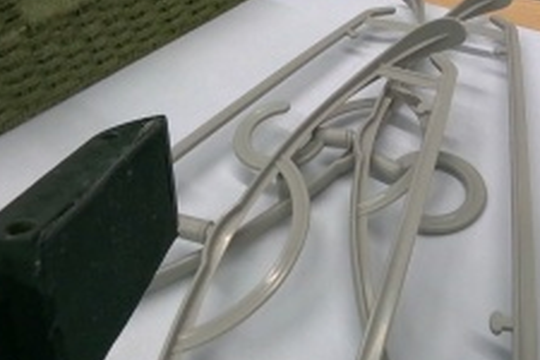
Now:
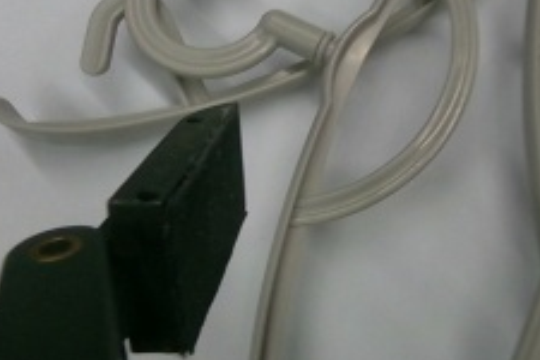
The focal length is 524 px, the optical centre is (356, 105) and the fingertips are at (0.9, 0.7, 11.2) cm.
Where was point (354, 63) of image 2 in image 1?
[225, 238]
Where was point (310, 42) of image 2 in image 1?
[199, 230]
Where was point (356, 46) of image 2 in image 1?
[226, 227]
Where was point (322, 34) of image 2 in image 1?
[206, 223]
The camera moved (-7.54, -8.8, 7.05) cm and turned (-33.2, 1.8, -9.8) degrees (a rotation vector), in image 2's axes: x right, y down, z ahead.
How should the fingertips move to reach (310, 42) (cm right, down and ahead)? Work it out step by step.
In image 1: (199, 230)
Lens distortion: small
With the camera's turn undone = (199, 230) rotated by (33.2, -1.8, 9.8) degrees = (180, -115)
Shift in y = -115 - 42 = -157 px
Pixels from centre = -115 - 105 = -220 px
Depth = (focal length · move down - pixels from centre · move ahead) / shift = (524 · (-8.8) - (-220) · 7.05) / (-157) = (-4611.2 - (-1551)) / (-157) = -3060.2 / (-157) = 19.5 cm
Right of the camera = (x - centre x) · depth / focal length = (310 - 356) · 19.5 / 524 = -1.7 cm
Down from the camera = (y - centre y) · depth / focal length = (42 - 105) · 19.5 / 524 = -2.3 cm
From the fingertips = (right, down, depth) - fingertips = (-1.7, -2.3, 19.5) - (0.9, 0.7, 11.2) = (-2.6, -3.0, 8.3) cm
Would the fingertips close on that exact spot? no
